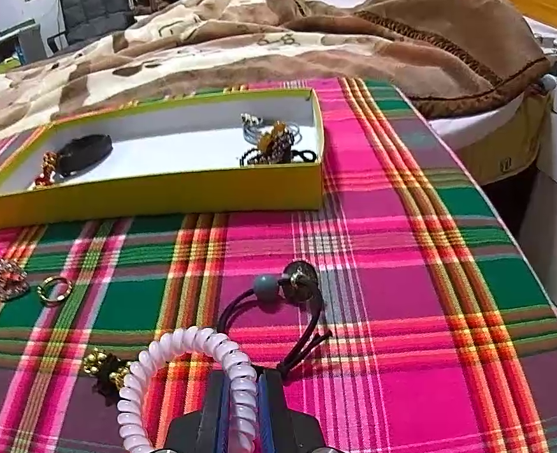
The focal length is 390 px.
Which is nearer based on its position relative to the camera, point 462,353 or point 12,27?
point 462,353

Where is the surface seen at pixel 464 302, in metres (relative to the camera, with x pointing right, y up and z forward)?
(0.097, -0.036, 0.184)

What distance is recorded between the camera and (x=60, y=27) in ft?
7.04

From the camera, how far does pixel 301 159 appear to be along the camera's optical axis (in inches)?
12.04

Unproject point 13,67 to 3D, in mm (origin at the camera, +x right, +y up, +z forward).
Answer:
(-1523, 1020, 1817)

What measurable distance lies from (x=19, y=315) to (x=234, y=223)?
0.15 metres

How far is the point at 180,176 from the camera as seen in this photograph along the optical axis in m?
0.24

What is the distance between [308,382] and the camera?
156 mm

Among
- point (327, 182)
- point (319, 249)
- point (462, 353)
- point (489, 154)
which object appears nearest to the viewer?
point (462, 353)

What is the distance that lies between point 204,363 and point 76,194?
0.535 ft

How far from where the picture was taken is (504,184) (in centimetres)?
87.9

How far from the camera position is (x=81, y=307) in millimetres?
198

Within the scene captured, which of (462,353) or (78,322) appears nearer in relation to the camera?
(462,353)

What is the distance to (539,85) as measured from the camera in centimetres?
68.6

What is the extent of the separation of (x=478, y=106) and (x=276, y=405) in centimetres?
73.2

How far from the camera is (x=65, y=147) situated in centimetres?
34.9

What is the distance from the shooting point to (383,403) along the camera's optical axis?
145mm

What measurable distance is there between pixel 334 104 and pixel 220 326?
0.30 m

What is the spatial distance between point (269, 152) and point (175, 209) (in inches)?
3.21

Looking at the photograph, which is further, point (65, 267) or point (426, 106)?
point (426, 106)

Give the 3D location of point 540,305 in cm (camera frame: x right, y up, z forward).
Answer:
(14.4, -3.7, 17.7)

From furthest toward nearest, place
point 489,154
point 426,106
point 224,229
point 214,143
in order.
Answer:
point 489,154 → point 426,106 → point 214,143 → point 224,229

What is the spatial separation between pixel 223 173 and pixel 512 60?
2.435ft
